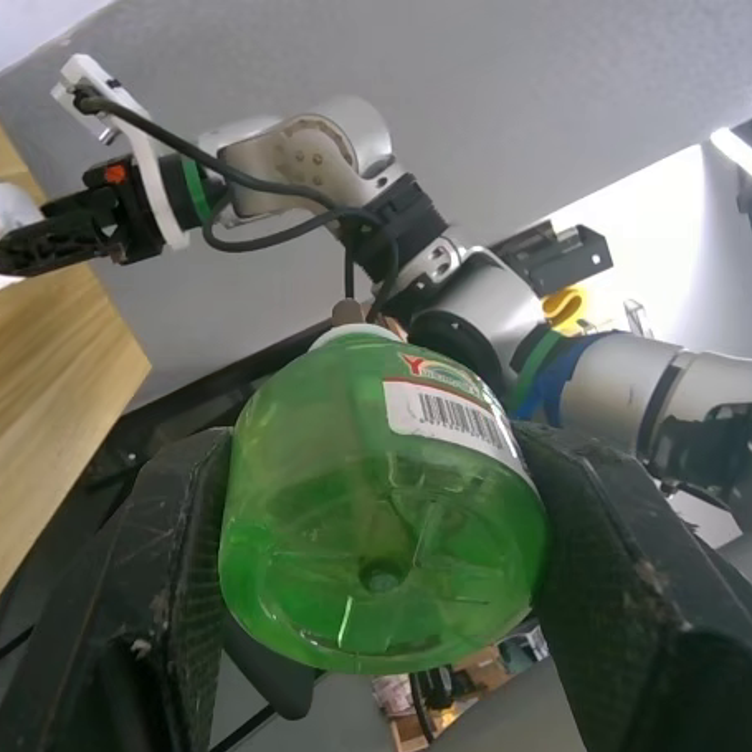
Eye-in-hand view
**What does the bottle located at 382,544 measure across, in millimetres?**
40 mm.

